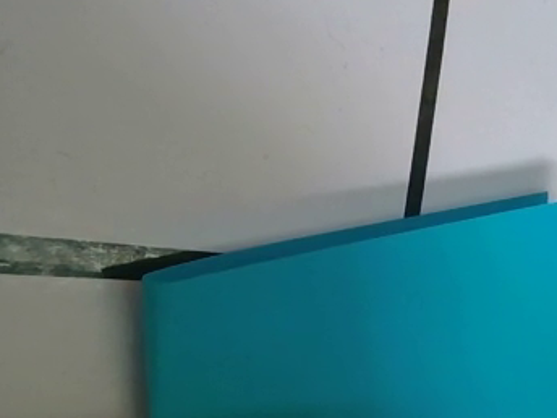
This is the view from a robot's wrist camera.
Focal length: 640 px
**Question:** Which of these is closer to the viewer: the spot at pixel (402, 141) or the spot at pixel (177, 141)?
**Answer:** I'd say the spot at pixel (177, 141).

**Question:** Which of these is closer to the viewer: the spot at pixel (407, 117) or the spot at pixel (112, 213)?
**Answer:** I'd say the spot at pixel (112, 213).

**Question:** Which of these is closer to the viewer: the spot at pixel (128, 164) or the spot at pixel (379, 378)?
**Answer:** I'd say the spot at pixel (128, 164).

**Question:** the depth at the spot at pixel (293, 235)? Roughly is fine.
**Answer:** I'd say 9 cm.

**Question:** Estimate the true distance between the spot at pixel (293, 235) and the spot at pixel (407, 117). Roughly is fine.
**Answer:** They're about 3 cm apart.

